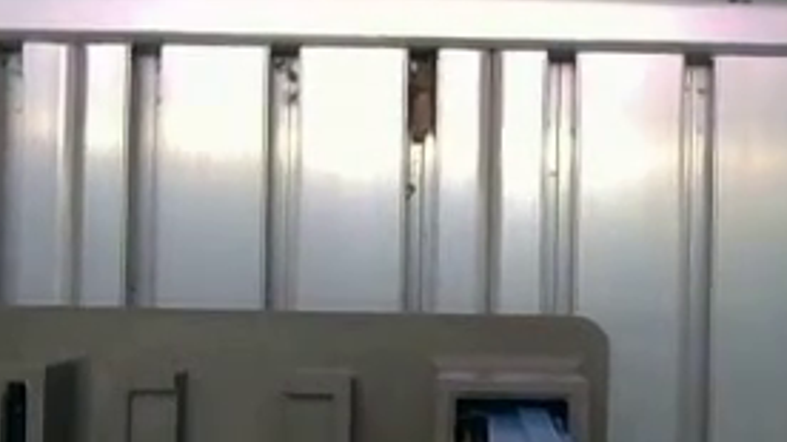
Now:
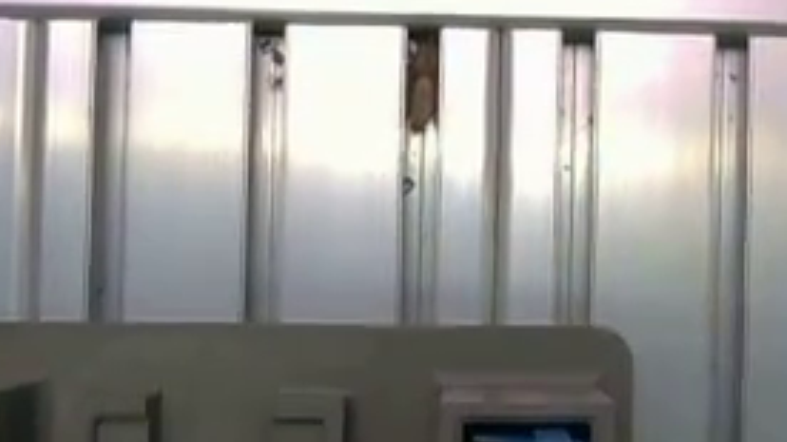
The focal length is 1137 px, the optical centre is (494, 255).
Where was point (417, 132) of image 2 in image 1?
[418, 142]
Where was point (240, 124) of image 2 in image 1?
[259, 135]
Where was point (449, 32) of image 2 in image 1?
[445, 53]
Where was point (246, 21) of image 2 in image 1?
[264, 44]
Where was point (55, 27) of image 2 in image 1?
[93, 50]
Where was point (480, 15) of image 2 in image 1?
[474, 38]
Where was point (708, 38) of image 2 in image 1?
[678, 57]
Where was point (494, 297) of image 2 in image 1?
[488, 291]
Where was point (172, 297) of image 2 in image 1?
[198, 290]
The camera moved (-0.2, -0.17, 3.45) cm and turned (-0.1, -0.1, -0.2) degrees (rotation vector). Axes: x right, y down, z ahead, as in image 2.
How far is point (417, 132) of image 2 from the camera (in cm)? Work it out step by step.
Match in image 1: (418, 142)
Lens distortion: small
With the camera's turn undone = (418, 142) rotated by (0.1, 0.1, 0.2) degrees = (420, 140)
Parallax in y = 140 − 132 = 8 px, too small to triangulate
Depth ≈ 29.6 cm
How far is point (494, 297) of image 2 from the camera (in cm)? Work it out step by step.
Match in image 1: (488, 291)
Lens distortion: small
With the camera's turn undone = (488, 291) rotated by (0.1, 0.1, 0.2) degrees = (490, 289)
Parallax in y = 289 − 297 = -8 px, too small to triangulate
Depth ≈ 29.2 cm
